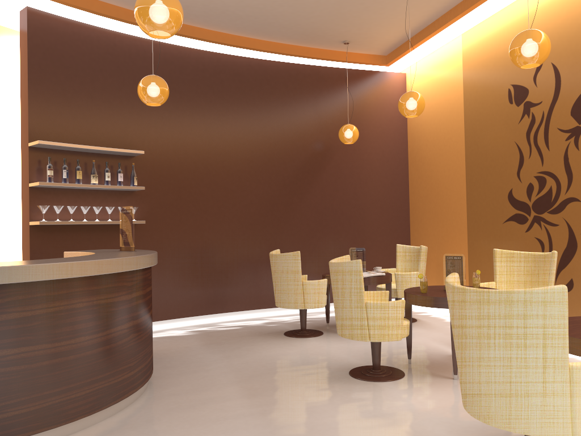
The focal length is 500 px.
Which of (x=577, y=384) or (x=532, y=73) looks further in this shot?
(x=532, y=73)

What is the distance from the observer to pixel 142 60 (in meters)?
6.54

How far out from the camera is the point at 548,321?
2127 millimetres

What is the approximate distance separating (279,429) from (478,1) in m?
5.19

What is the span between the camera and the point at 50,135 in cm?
573

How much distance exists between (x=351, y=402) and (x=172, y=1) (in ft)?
9.71

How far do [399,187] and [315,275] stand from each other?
6.61 feet

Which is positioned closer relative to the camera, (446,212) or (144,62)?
(144,62)

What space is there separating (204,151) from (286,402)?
13.8 ft

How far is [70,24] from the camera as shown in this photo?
593 centimetres

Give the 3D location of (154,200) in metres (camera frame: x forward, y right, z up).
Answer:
(6.59, -1.78, 0.23)

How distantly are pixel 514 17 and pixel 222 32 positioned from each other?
372 cm

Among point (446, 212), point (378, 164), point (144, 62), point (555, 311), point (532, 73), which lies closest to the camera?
point (555, 311)

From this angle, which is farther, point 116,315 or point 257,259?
point 257,259

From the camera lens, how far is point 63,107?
230 inches

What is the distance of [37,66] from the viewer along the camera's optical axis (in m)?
5.64

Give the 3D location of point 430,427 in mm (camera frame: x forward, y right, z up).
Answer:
(3183, 888, -1326)

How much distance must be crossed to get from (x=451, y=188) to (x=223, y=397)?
470 cm

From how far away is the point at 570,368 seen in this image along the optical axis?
2144 millimetres

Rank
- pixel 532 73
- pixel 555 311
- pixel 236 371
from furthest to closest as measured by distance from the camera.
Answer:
1. pixel 532 73
2. pixel 236 371
3. pixel 555 311

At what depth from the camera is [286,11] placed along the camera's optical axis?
6311mm

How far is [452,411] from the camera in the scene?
11.3ft

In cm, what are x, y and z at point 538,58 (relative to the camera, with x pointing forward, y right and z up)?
(382, 188, 121)
